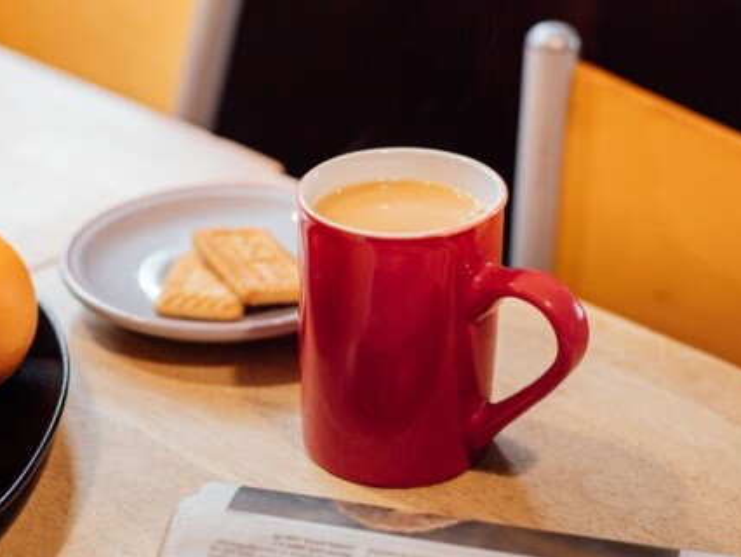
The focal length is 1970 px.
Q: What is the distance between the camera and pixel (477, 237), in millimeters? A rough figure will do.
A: 760 mm
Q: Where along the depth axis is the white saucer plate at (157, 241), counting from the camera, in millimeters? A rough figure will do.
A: 991 mm
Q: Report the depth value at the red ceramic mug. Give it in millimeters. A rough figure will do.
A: 769 mm
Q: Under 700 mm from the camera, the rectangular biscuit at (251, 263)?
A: nope
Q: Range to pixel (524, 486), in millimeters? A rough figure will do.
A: 814 mm
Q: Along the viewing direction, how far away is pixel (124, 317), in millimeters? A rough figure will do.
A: 905 mm
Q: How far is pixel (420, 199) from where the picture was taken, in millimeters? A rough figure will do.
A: 806 mm
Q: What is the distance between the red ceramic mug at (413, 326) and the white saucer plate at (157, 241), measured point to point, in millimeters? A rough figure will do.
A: 251 mm
